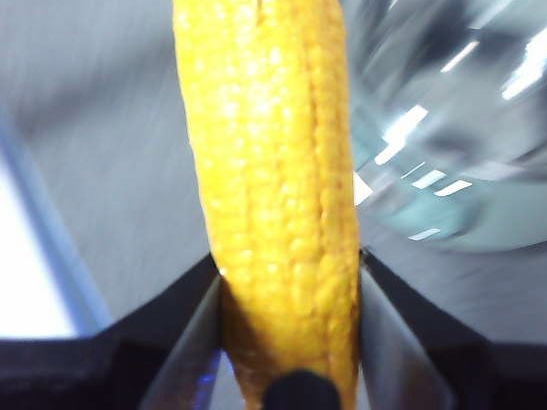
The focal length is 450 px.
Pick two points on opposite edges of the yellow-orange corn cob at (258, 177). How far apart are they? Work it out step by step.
Actual size ≈ 3.5 cm
Edges: (199, 183), (351, 168)
Size in the image = √((351 - 199)² + (183 - 168)²) = 153 px
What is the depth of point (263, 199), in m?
0.097
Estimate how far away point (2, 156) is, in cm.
42.0
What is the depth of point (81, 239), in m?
0.380
